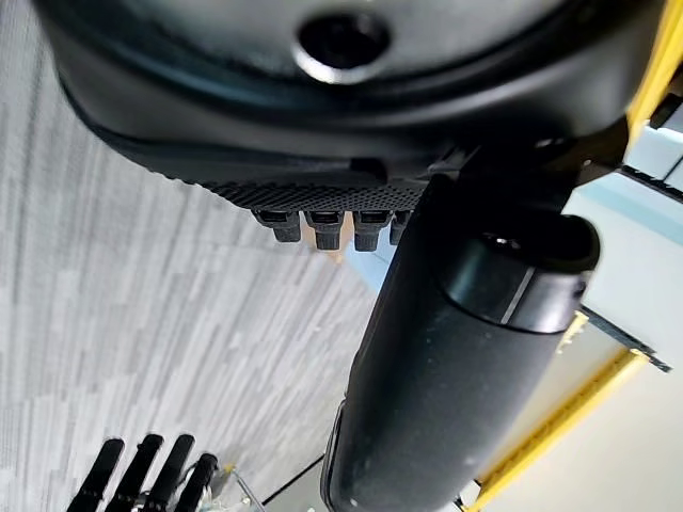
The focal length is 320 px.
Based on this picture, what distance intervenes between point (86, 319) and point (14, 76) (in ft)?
1.781

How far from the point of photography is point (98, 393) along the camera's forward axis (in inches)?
37.44

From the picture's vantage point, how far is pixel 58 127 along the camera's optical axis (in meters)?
0.531

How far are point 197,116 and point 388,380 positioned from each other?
0.215 ft

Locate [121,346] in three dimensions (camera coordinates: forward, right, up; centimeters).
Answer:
(90.1, -65.6, -21.0)

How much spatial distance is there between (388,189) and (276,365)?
6.000 feet

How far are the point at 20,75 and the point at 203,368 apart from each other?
105.5 cm

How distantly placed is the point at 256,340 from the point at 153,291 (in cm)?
63.8

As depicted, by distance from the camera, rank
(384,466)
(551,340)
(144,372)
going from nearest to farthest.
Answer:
(551,340)
(384,466)
(144,372)

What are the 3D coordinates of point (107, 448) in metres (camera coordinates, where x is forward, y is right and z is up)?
(0.288, -0.223, -0.159)

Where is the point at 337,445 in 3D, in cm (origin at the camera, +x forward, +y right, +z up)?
(10.0, -0.6, -5.4)

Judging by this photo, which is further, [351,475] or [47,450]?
[47,450]

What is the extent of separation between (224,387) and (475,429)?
1639mm

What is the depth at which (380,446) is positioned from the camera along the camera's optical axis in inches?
3.32

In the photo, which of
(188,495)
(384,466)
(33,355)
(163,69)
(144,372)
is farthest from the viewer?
(144,372)

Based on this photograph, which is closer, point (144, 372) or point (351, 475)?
point (351, 475)

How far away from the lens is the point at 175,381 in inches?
46.65

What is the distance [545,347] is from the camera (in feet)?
0.216

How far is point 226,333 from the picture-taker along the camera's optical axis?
4.041ft

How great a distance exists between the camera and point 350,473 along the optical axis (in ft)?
0.298

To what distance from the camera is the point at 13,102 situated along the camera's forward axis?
18.64 inches

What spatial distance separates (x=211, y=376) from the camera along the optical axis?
134.8cm

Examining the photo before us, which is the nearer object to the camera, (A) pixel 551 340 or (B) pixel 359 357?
(A) pixel 551 340
